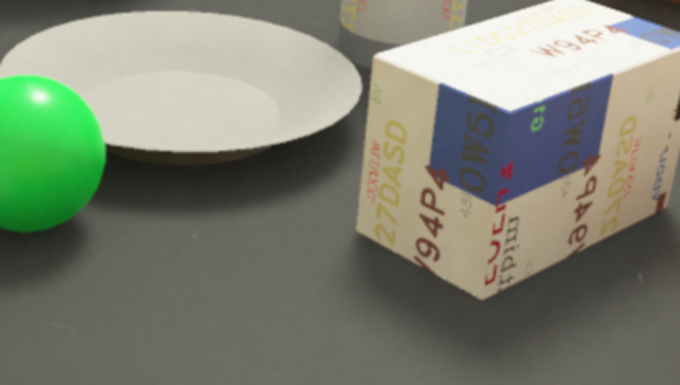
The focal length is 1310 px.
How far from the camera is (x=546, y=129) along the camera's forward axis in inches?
17.52

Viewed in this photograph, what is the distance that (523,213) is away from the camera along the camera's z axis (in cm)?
45.5

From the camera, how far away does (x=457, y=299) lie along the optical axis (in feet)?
1.50

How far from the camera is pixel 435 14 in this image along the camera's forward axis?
2.064 feet

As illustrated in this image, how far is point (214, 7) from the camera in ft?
2.31

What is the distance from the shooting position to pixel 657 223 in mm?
521

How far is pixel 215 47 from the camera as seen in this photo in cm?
62.0

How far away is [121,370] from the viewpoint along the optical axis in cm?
40.3
